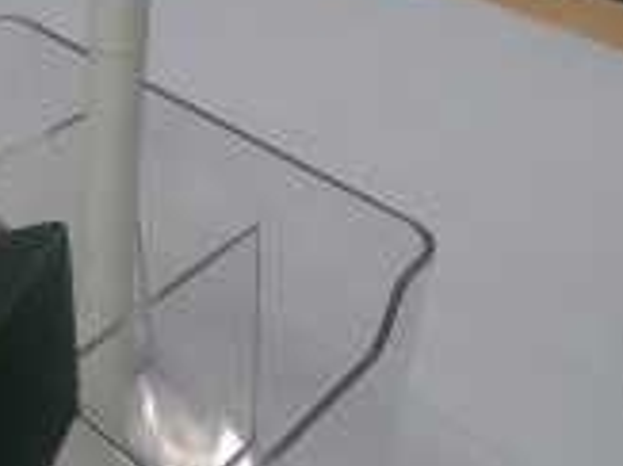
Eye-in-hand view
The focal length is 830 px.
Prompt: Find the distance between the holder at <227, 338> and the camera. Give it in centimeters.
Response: 18.7cm

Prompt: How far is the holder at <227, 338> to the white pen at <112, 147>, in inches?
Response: 2.0in

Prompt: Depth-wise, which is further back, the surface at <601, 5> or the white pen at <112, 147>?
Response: the surface at <601, 5>

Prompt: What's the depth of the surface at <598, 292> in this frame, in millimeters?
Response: 287mm

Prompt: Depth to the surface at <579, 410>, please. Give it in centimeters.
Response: 24.9cm

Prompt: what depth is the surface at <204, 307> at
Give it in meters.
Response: 0.172m

